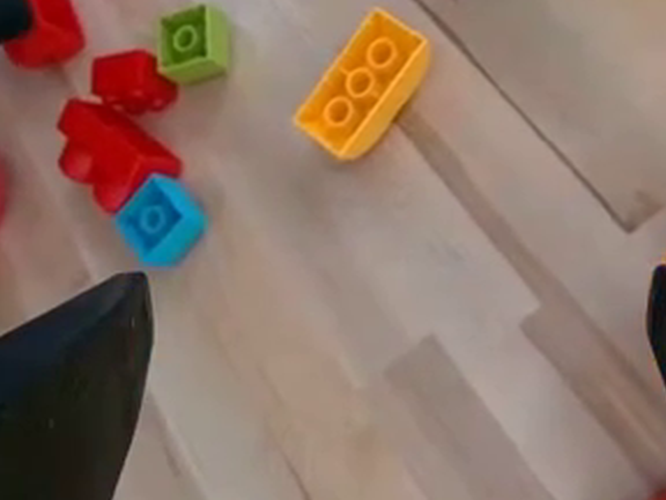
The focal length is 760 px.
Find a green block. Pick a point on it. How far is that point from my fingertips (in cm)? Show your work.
Where the fingertips would meet: pixel (419, 313), depth ≈ 10.9 cm
Green block: pixel (195, 28), depth ≈ 38.6 cm
Ahead = object depth - fingertip depth = 38.6 - 10.9 = 27.7 cm
Right of the fingertips ≈ -8.8 cm
Down from the fingertips ≈ -9.8 cm
Total distance = √(ahead² + right² + down²) = √(27.7² + (-8.8)² + (-9.8)²) = 30.7 cm
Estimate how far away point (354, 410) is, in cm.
32.6
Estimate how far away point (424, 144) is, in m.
0.338
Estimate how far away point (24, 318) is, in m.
0.414
